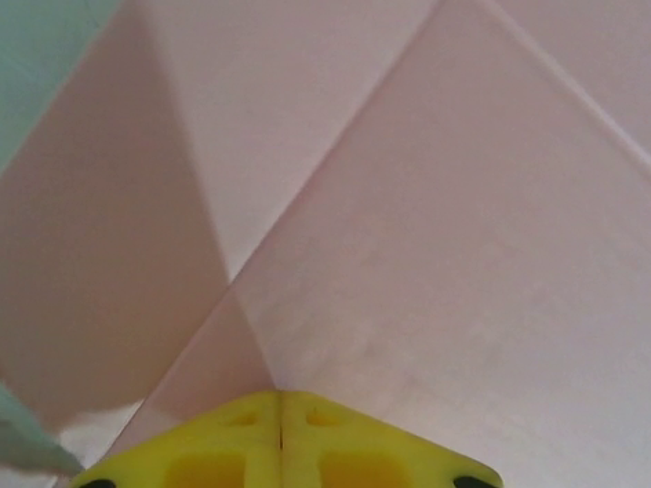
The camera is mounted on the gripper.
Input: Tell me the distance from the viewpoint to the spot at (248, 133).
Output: From the viewpoint of this photo, the spot at (248, 133) is 3.2 in away.
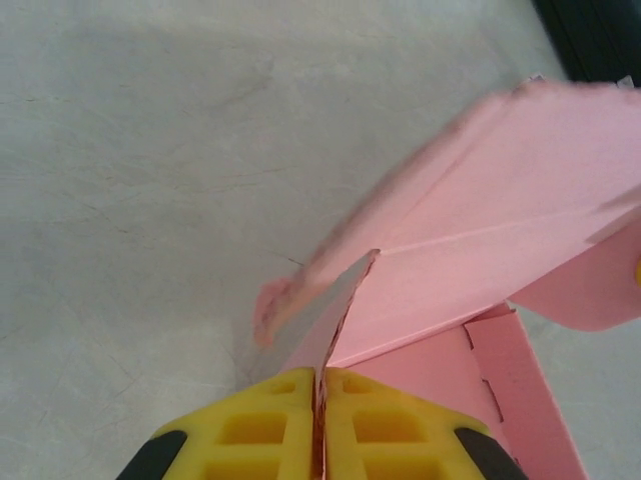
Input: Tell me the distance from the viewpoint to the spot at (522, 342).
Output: From the viewpoint of this photo, the spot at (522, 342) is 8.4 in away.
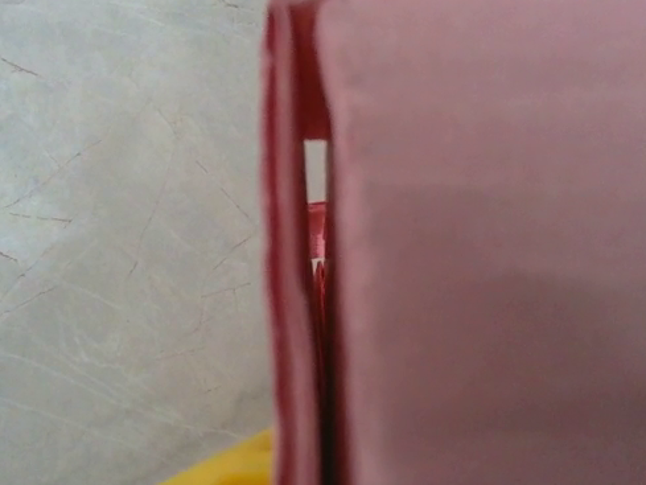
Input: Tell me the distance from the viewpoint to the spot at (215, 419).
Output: From the viewpoint of this photo, the spot at (215, 419) is 5.2 in away.
